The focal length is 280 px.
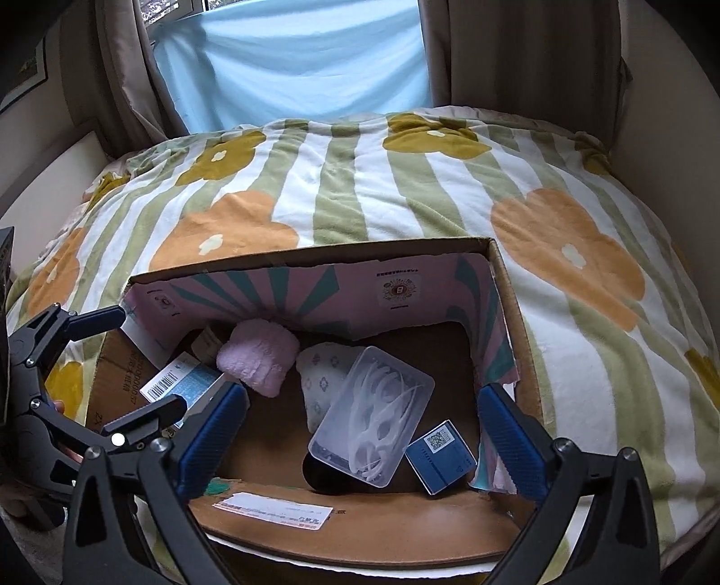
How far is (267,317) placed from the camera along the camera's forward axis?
225 millimetres

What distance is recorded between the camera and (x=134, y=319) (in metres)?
0.201

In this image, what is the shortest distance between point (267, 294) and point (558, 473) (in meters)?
0.201

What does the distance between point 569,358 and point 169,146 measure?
1.140m

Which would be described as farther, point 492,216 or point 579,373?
point 492,216

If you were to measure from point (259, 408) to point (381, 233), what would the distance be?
0.244 meters

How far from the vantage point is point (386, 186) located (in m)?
0.413

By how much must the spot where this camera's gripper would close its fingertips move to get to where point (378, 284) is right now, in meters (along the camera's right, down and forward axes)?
(0.012, -0.051, 0.053)

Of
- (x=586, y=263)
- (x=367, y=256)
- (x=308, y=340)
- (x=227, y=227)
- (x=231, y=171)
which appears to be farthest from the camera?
(x=231, y=171)

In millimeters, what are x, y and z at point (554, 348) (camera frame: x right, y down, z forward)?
(179, 38, 205)

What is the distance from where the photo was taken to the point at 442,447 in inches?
5.84

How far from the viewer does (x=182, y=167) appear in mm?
619

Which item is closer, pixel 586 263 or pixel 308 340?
pixel 308 340

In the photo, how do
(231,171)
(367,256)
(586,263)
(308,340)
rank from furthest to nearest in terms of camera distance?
(231,171)
(586,263)
(308,340)
(367,256)

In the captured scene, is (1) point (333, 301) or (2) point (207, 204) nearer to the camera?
(1) point (333, 301)

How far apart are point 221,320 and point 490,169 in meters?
0.486

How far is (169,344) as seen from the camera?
0.244 m

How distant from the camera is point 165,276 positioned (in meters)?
0.182

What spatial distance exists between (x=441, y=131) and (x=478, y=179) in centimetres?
26.3

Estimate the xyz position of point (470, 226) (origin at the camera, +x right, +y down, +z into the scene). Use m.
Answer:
(0.145, -0.104, 0.329)

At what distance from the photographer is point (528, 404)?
100 millimetres

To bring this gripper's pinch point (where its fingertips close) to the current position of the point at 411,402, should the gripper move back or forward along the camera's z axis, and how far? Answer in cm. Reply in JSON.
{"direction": "forward", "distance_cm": 3.7}

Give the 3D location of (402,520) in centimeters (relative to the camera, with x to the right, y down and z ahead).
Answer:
(2.2, 11.1, 11.0)

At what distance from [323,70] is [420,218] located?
2.914ft

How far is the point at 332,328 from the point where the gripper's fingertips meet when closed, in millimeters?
100

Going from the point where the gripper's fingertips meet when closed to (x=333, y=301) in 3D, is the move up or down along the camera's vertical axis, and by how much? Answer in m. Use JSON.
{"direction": "up", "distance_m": 0.040}

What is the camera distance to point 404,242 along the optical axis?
0.157 meters
